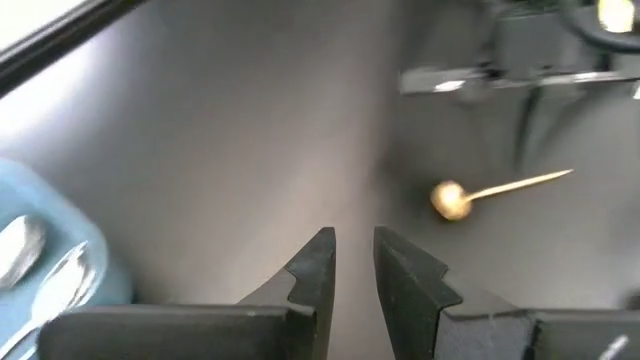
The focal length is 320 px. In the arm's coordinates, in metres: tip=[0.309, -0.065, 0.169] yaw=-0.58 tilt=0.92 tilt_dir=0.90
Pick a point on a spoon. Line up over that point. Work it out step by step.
Spoon: pixel (450, 198)
Going straight down, the gripper lands at: (310, 325)
Error right in the picture ≈ 0.138 m
Error up in the picture ≈ 0.118 m
Picture right, in the arm's axes = (cos(yaw), sin(yaw)) = (cos(-0.58), sin(-0.58)) = (0.836, -0.548)
Picture up, in the arm's axes = (-sin(yaw), cos(yaw)) = (0.548, 0.836)
Move = error right × picture right + error up × picture up = 0.138 × (0.836, -0.548) + 0.118 × (0.548, 0.836) = (0.180, 0.023) m
Goal = tip + move = (0.309, -0.065) + (0.180, 0.023) = (0.489, -0.042) m
Distance to move = √(0.180² + 0.023²) = 0.181 m
Lined up before moving (within 0.02 m)? 0.181 ≥ 0.02, so no
